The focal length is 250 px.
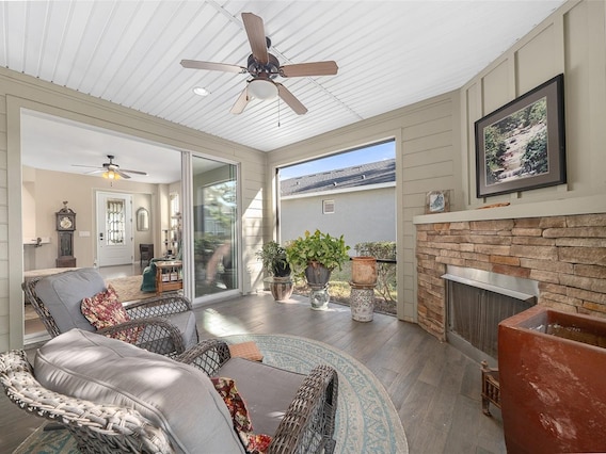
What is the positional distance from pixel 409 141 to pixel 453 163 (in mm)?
634

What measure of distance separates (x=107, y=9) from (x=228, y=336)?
3.04 m

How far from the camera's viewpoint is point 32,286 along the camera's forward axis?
5.76 feet

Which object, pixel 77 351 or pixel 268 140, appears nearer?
pixel 77 351

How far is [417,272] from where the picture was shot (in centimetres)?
304

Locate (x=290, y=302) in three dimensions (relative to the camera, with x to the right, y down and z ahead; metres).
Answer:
(-0.20, 1.25, 4.10)

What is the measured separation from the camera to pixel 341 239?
3513 millimetres

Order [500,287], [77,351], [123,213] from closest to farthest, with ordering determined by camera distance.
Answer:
[77,351] < [500,287] < [123,213]

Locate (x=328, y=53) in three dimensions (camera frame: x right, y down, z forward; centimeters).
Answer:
(23, -160, 225)

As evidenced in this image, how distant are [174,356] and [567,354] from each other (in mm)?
2084

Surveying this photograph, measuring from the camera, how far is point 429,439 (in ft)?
4.58

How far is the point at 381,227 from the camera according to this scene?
4636mm

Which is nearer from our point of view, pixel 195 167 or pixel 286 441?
pixel 286 441

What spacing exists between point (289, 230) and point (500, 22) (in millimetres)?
5150

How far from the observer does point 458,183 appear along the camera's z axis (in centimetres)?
280

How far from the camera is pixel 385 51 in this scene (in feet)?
7.27

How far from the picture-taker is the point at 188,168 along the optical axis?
12.8ft

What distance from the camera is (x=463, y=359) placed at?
2202mm

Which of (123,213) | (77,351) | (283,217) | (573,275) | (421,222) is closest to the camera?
(77,351)

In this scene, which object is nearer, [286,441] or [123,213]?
[286,441]

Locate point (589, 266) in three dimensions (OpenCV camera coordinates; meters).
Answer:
(1.63, 0.23, 1.36)

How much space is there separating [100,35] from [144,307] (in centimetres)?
231

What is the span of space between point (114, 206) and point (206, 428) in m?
9.01
